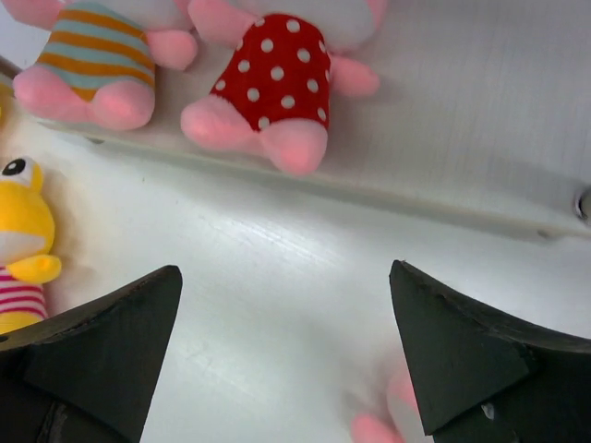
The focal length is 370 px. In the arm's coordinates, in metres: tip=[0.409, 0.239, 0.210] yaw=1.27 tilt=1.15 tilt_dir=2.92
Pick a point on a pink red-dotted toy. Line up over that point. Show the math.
Pink red-dotted toy: at (265, 108)
Going straight down, the gripper lands at: (331, 299)
Gap right in the picture ≈ -0.023 m
Gap up in the picture ≈ 0.109 m
Picture right, in the arm's axes = (cos(yaw), sin(yaw)) = (cos(1.27), sin(1.27)) = (0.296, 0.955)
Picture up, in the arm's axes = (-sin(yaw), cos(yaw)) = (-0.955, 0.296)
Move = gap right × picture right + gap up × picture up = -0.023 × (0.296, 0.955) + 0.109 × (-0.955, 0.296) = (-0.111, 0.010) m
Goal = tip + move = (0.409, 0.239) + (-0.111, 0.010) = (0.298, 0.249) m
Distance to move = √((-0.111)² + 0.010²) = 0.111 m
Lined up before the move (within 0.02 m)? 0.111 ≥ 0.02, so no
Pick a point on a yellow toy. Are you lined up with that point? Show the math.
Yellow toy: at (28, 226)
Going straight down, the gripper lands at: (331, 299)
Gap right in the picture ≈ -0.272 m
Gap up in the picture ≈ 0.068 m
Picture right, in the arm's axes = (cos(yaw), sin(yaw)) = (cos(1.27), sin(1.27)) = (0.296, 0.955)
Picture up, in the arm's axes = (-sin(yaw), cos(yaw)) = (-0.955, 0.296)
Move = gap right × picture right + gap up × picture up = -0.272 × (0.296, 0.955) + 0.068 × (-0.955, 0.296) = (-0.145, -0.240) m
Goal = tip + move = (0.409, 0.239) + (-0.145, -0.240) = (0.264, -0.001) m
Distance to move = √((-0.145)² + (-0.240)²) = 0.280 m
Lined up (within 0.02 m)? 0.280 ≥ 0.02, so no
